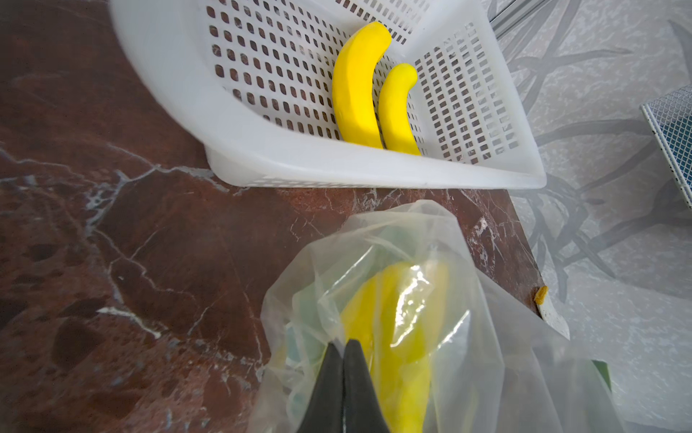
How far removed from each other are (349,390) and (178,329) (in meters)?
0.101

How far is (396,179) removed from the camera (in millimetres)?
93

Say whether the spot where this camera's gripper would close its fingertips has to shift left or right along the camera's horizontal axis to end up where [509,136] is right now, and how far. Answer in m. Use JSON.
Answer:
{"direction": "right", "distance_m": 0.191}

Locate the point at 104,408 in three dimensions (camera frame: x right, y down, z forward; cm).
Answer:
(-10.0, 7.5, 10.1)

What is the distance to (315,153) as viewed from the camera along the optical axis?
0.230 feet

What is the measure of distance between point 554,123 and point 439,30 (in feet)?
1.197

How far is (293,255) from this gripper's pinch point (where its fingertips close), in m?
0.088

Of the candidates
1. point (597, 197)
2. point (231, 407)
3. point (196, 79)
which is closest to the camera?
point (196, 79)

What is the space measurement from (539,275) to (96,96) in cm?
64.9

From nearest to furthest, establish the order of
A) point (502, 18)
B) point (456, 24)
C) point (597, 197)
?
point (456, 24), point (597, 197), point (502, 18)

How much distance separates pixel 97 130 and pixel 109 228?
1.94 inches

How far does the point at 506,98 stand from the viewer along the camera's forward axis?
28.3 centimetres

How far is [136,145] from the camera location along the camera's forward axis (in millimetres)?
133

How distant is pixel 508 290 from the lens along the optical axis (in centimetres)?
37.5

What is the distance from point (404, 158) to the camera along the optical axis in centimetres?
9.7

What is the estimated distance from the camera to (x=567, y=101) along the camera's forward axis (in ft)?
1.597

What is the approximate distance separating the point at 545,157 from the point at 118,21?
0.683 m

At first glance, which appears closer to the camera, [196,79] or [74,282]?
[196,79]

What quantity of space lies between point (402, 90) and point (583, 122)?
0.454 metres

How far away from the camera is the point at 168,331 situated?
0.120 meters

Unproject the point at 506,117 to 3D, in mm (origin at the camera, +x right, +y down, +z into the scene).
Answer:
(189, -106, 283)

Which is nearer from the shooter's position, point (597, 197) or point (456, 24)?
point (456, 24)

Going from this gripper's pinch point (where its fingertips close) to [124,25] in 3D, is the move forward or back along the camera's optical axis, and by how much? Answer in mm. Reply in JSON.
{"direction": "back", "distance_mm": 47}

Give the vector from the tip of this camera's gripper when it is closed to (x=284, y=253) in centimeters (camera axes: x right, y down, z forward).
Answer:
(-4.2, -2.5, 7.3)

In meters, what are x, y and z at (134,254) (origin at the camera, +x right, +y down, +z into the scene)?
(-0.104, 0.018, 0.120)

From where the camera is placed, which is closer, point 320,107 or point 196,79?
point 196,79

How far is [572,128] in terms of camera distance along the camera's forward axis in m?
0.488
